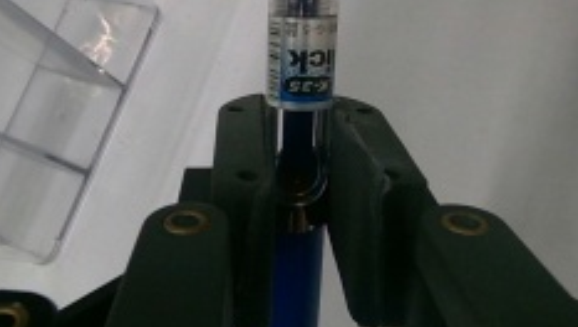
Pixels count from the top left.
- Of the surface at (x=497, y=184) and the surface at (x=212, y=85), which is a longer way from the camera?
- the surface at (x=212, y=85)
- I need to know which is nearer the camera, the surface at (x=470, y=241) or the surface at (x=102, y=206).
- the surface at (x=470, y=241)
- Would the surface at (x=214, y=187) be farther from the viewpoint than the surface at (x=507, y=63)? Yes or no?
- no
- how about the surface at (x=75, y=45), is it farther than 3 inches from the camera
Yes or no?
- yes
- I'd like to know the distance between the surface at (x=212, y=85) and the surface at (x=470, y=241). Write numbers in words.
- seven inches
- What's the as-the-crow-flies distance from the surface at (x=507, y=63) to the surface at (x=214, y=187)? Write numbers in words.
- six inches
